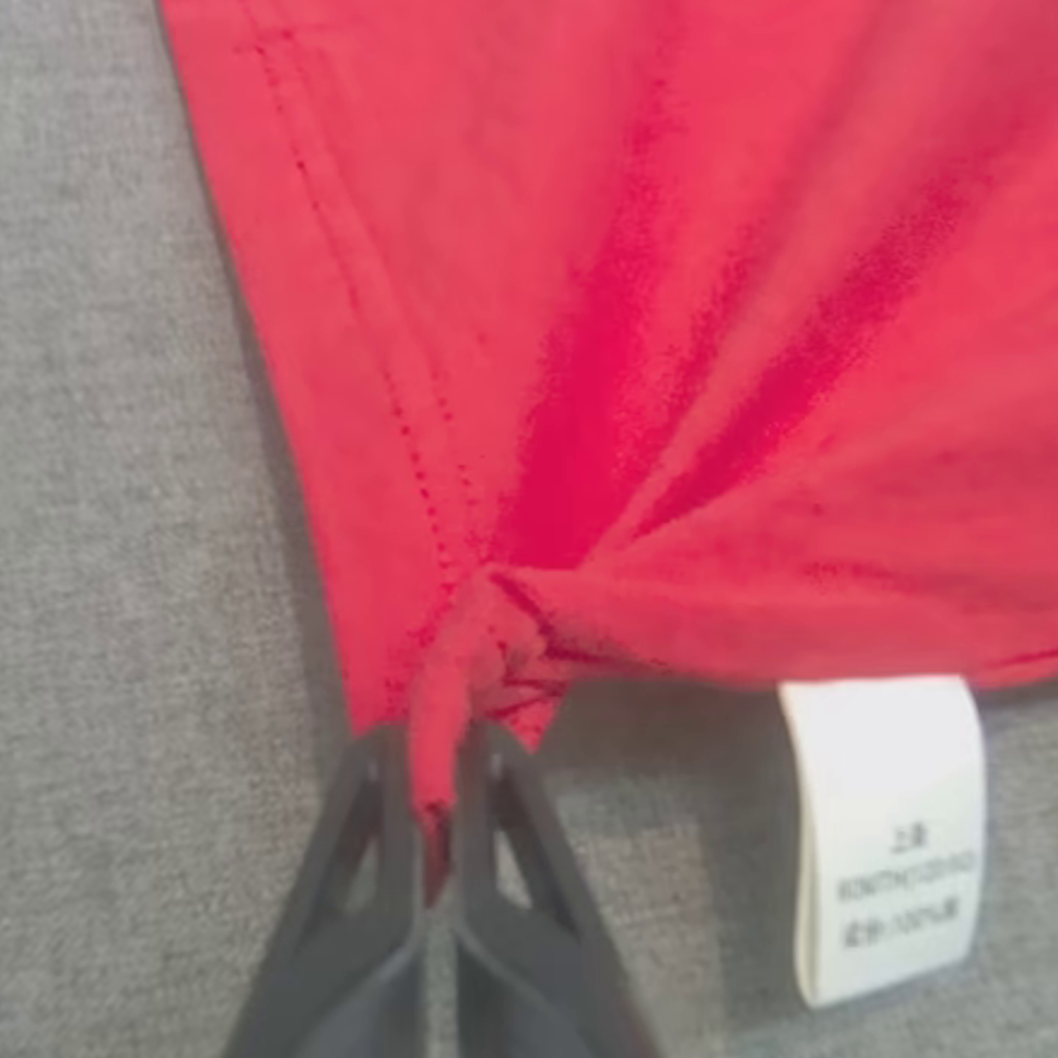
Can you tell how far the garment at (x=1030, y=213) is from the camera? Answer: 17.3 centimetres, roughly.
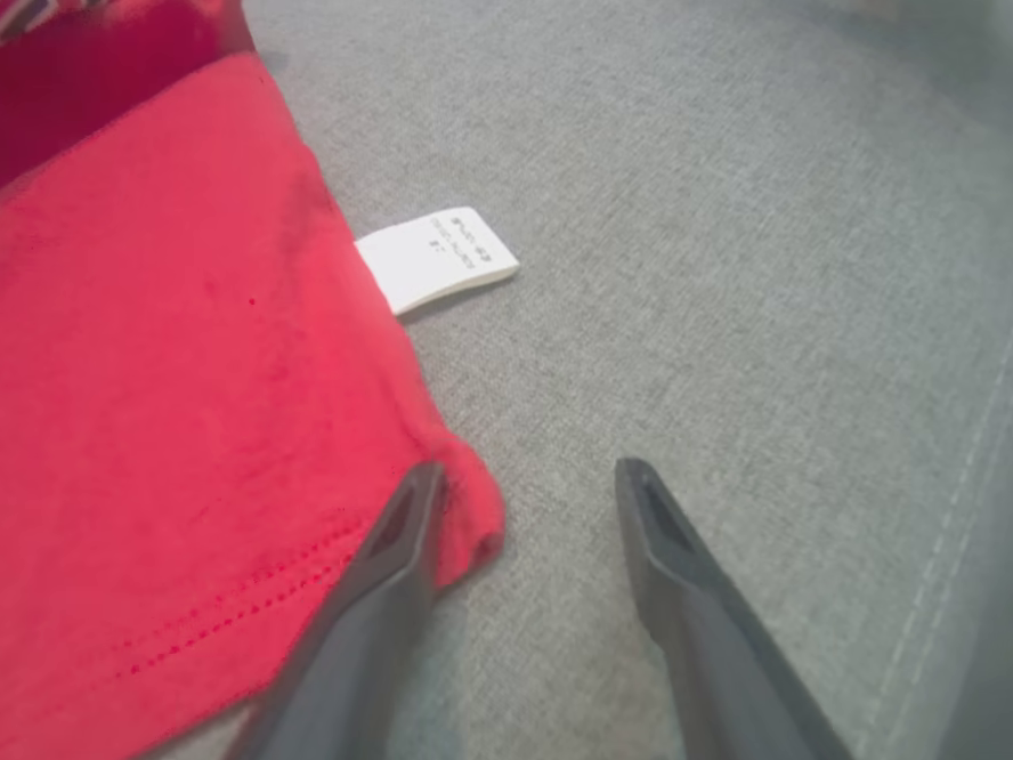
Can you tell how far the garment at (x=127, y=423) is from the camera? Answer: 11.3 centimetres, roughly.
